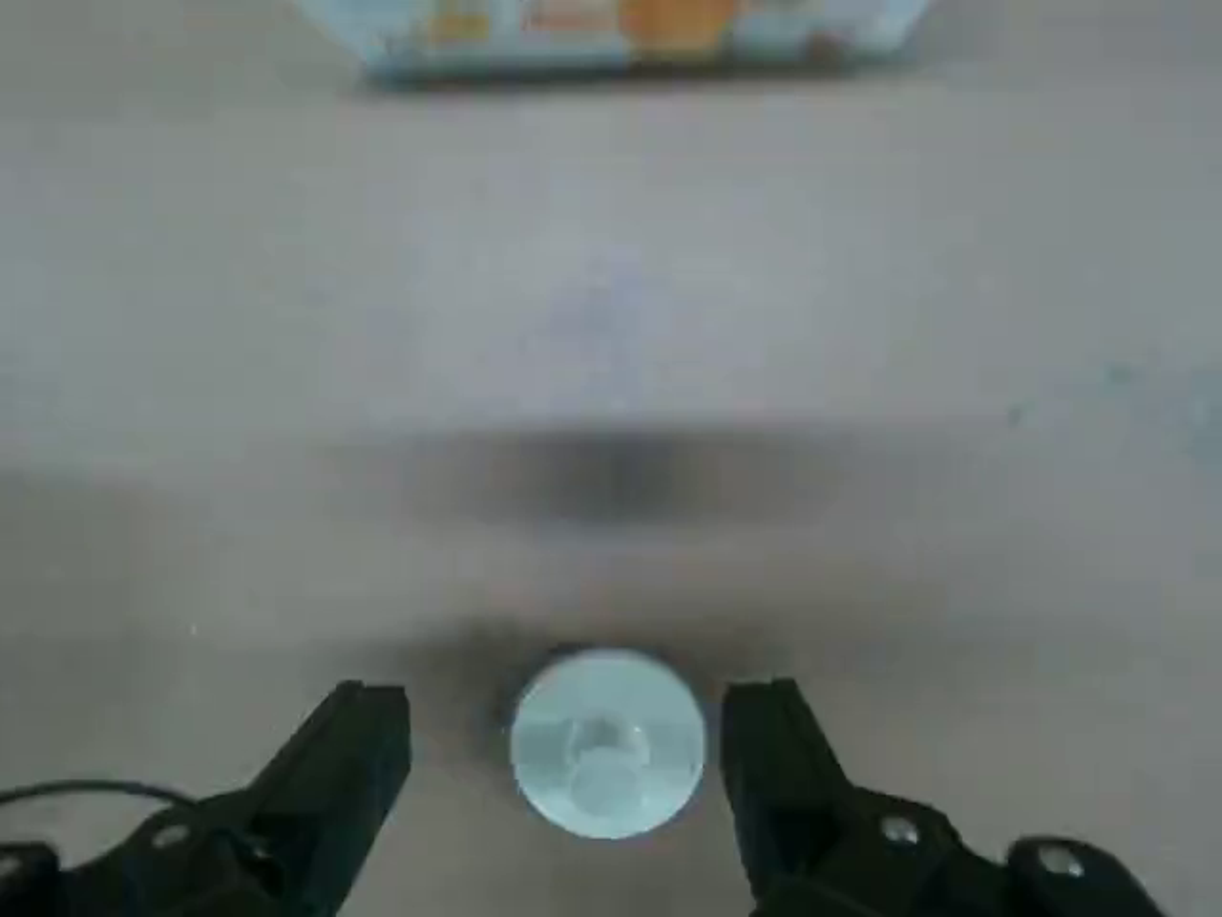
Prompt: Is the metal lid more than 8.3cm in width?
Options: Yes | No
Response: No

